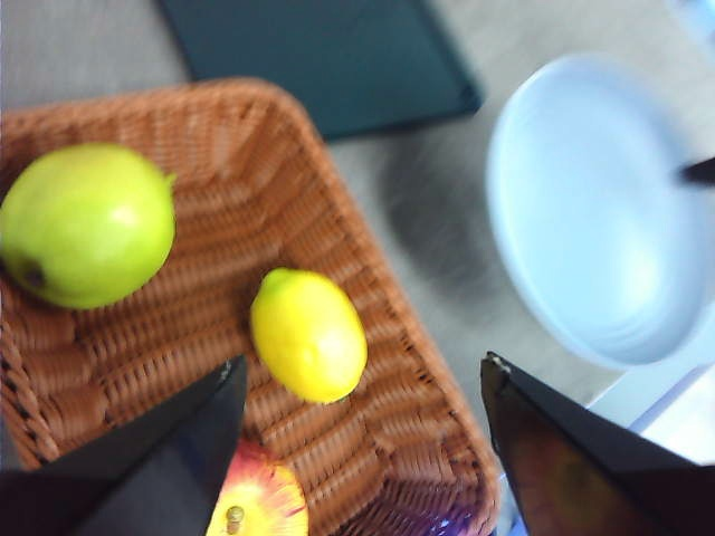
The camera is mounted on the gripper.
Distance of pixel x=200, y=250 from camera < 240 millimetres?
no
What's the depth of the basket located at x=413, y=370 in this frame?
297 millimetres, roughly.
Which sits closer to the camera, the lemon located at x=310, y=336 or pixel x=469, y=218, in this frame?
The lemon located at x=310, y=336 sits closer.
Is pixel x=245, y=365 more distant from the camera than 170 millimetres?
no
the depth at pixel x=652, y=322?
Roughly 381 millimetres from the viewpoint.
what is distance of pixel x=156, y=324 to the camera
I'd estimate 284 millimetres.
